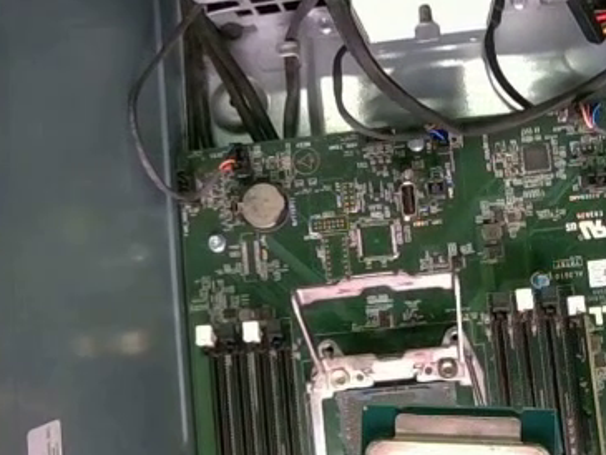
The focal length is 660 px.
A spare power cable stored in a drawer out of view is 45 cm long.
Query: From the camera, how far is the point near x=382, y=313? (Unit: inches) Roughly is fine.
Result: 11 inches.
Query: What is the distance between the camera and point x=221, y=396? (Unit: inches) Roughly is fine.
Result: 12 inches.
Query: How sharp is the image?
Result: The image is somewhat soft, so the small printing on the board is hard to read.
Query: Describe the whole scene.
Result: A green circuit board sits in a metal chassis, with dark cables running along its top edge. A round silver coin-cell battery, small chips and dark memory slots are visible on the board. At the bottom, a processor with a metal lid is near a silver socket frame, and a plain blue-grey surface fills the left side.
Query: Kindly provide the distance between the point near x=382, y=313 and point x=221, y=396. (Unit: inches) Roughly is fine.
Result: 3 inches.
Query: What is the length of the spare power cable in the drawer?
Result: The spare power cable is 45 cm long.
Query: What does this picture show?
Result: It shows a green computer motherboard mounted inside a metal case, with a processor near its socket.
